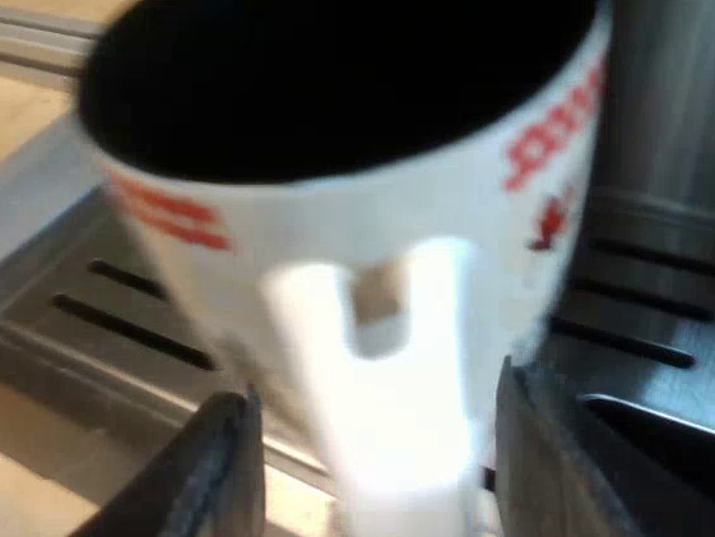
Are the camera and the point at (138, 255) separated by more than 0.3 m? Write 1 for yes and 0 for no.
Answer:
0
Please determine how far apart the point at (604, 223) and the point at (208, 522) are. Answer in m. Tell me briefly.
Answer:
Approximately 0.161 m.
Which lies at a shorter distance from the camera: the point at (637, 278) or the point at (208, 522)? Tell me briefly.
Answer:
I'd say the point at (208, 522).
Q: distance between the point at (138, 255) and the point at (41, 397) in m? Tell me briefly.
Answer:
Roughly 0.055 m in a straight line.
